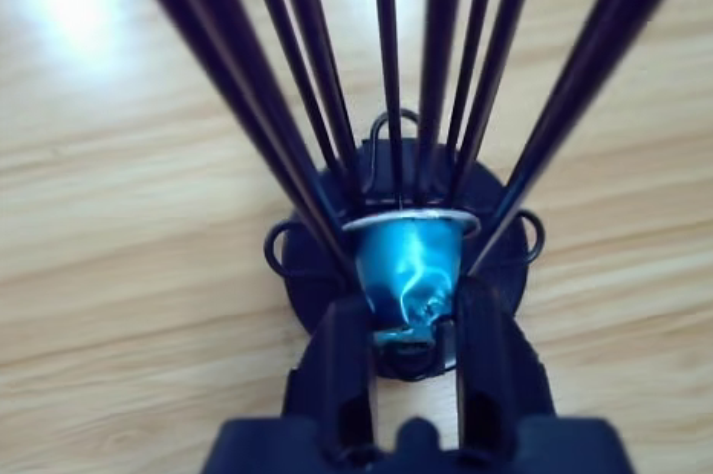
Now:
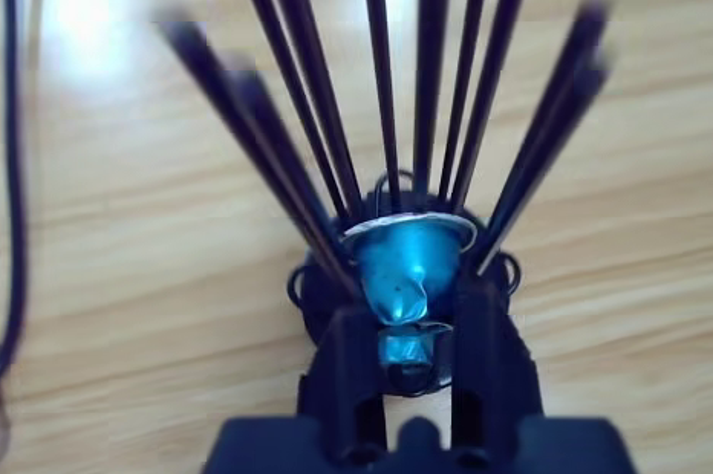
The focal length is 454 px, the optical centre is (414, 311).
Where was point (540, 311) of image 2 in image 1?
[565, 281]
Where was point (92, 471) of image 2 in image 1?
[35, 463]
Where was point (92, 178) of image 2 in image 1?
[41, 120]
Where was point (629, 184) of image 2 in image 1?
[666, 138]
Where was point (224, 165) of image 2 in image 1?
[197, 106]
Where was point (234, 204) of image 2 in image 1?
[207, 151]
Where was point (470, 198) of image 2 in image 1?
[484, 150]
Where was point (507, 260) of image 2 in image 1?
[527, 221]
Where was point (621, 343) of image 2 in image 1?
[657, 320]
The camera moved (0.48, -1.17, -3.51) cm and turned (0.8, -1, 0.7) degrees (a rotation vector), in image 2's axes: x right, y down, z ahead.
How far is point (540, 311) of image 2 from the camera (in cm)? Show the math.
In image 1: (565, 281)
Lens distortion: small
Without the rotation = (565, 281) rotated by (-0.8, 1, -0.7) degrees = (573, 285)
Shift in x = 573 − 540 = 33 px
Pixels from centre = 573 − 414 = 159 px
Depth = (focal length × move right − pixels from centre × move ahead) / shift = (454 × 0.48 − 159 × (-3.51)) / 33 = (217.92 − (-558.09)) / 33 = 776.01 / 33 = 23.5 cm
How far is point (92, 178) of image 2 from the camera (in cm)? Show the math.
In image 1: (41, 120)
Lens distortion: small
Without the rotation = (41, 120) rotated by (-0.8, 1, -0.7) degrees = (54, 134)
Shift in y = 134 − 178 = -44 px
Pixels from centre = 134 − 311 = -177 px
Depth = (focal length × move down − pixels from centre × move ahead) / shift = (454 × (-1.17) − (-177) × (-3.51)) / (-44) = (-531.18 − 621.27) / (-44) = -1152.45 / (-44) = 26.2 cm
